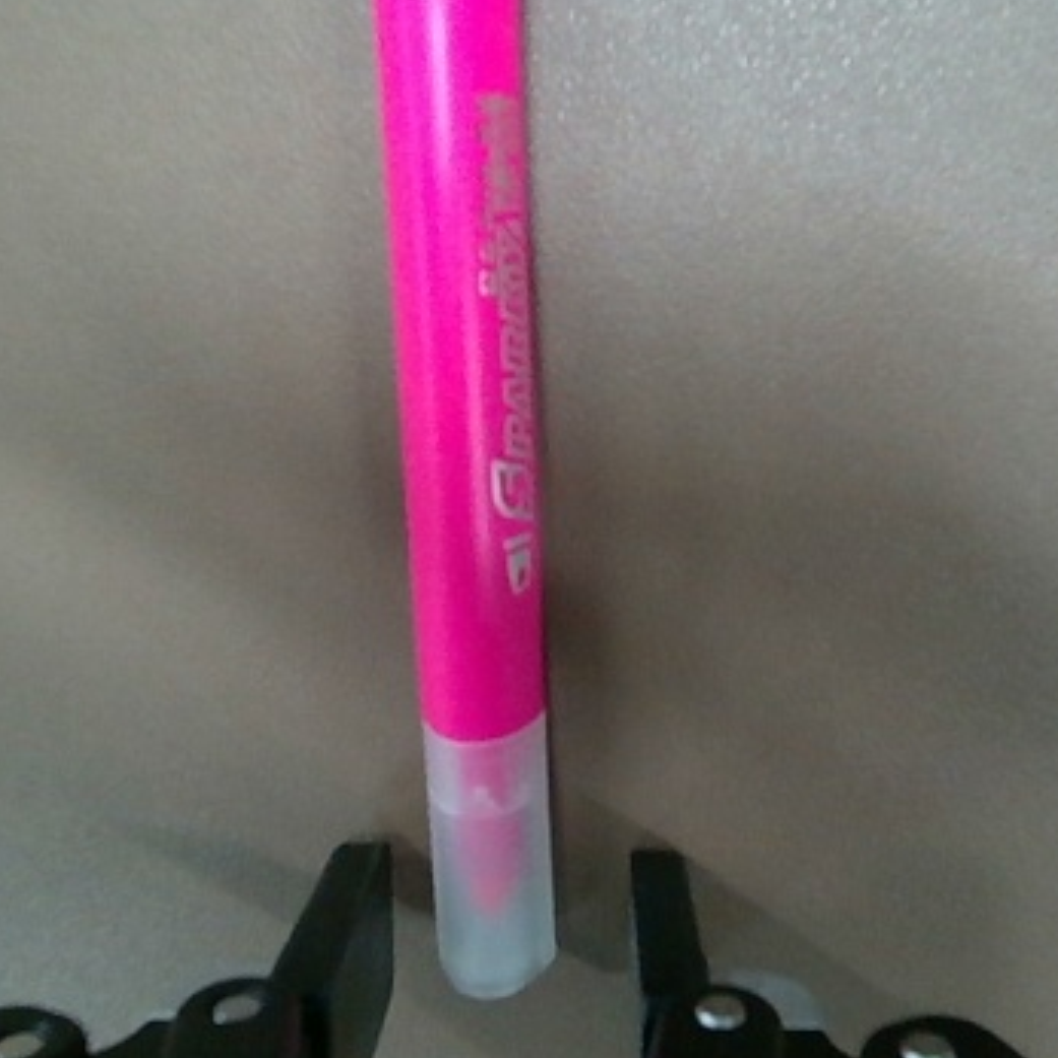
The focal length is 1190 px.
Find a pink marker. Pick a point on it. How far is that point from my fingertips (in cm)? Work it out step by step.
Where the fingertips would meet: at (502, 917), depth ≈ 16.4 cm
Pink marker: at (461, 336), depth ≈ 12.5 cm
Ahead = object depth - fingertip depth = 12.5 - 16.4 = -3.9 cm
Right of the fingertips ≈ -0.2 cm
Down from the fingertips ≈ -7.6 cm
Distance = √(ahead² + right² + down²) = √((-3.9)² + (-0.2)² + (-7.6)²) = 8.5 cm
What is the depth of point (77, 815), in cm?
16.2
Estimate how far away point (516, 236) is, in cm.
12.7
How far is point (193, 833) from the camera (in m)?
0.160
